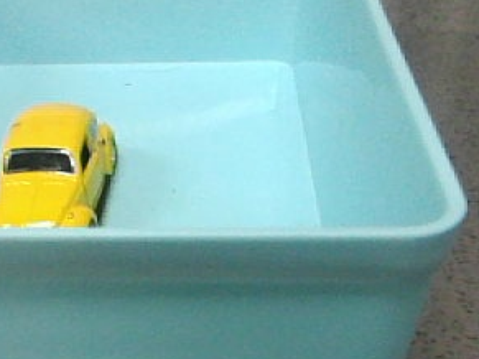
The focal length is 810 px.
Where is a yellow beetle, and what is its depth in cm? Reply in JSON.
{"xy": [60, 155], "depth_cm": 33.5}
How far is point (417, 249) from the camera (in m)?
0.180
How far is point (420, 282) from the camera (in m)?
0.189
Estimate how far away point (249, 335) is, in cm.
20.3
